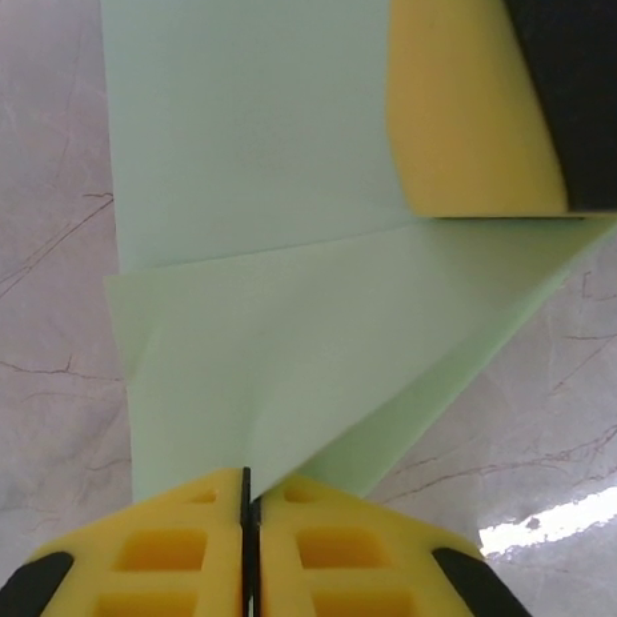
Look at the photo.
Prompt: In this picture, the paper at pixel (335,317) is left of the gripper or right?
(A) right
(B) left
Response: A

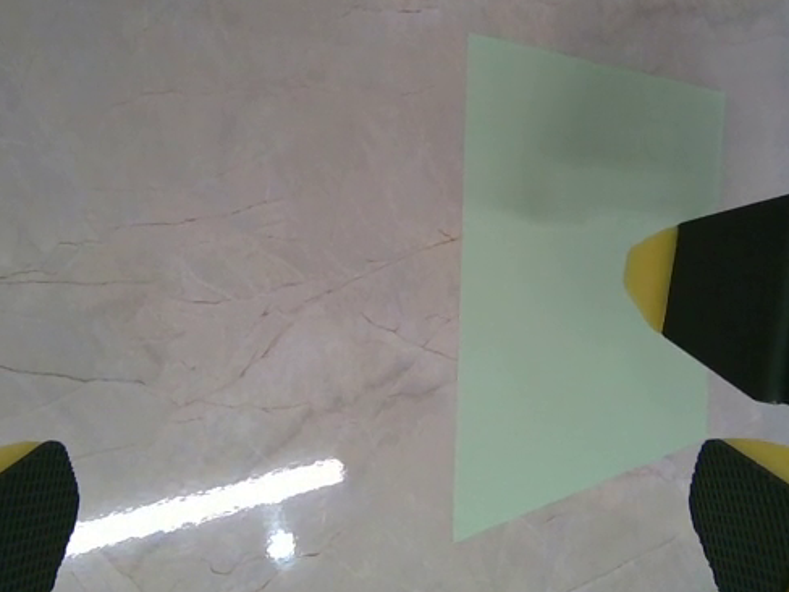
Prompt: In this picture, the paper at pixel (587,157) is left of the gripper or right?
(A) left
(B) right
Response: B

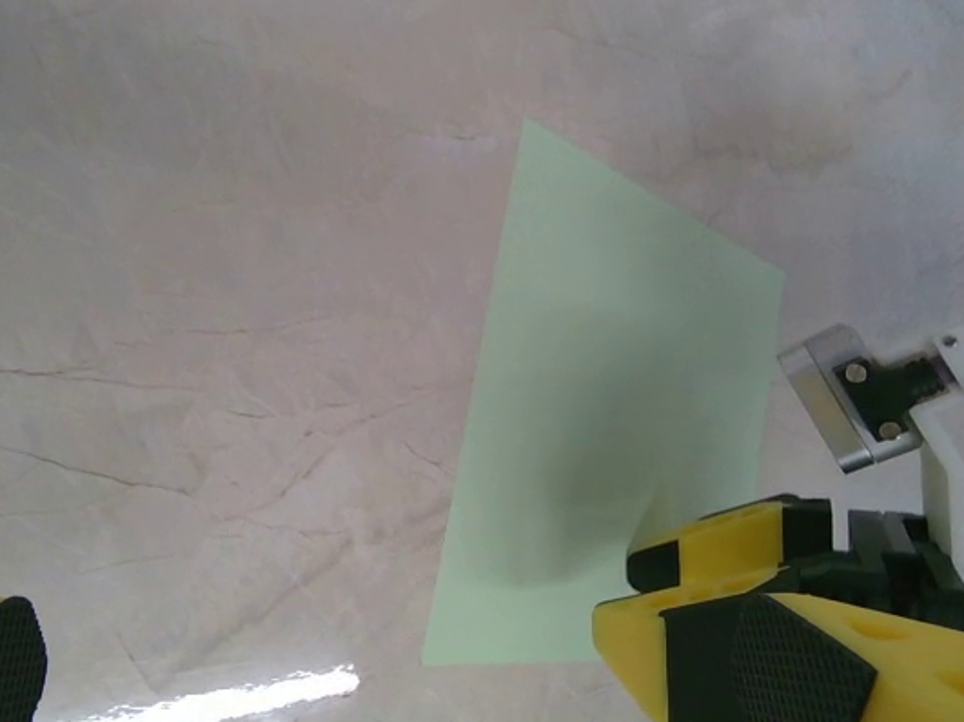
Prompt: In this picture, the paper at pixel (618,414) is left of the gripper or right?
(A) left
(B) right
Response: B

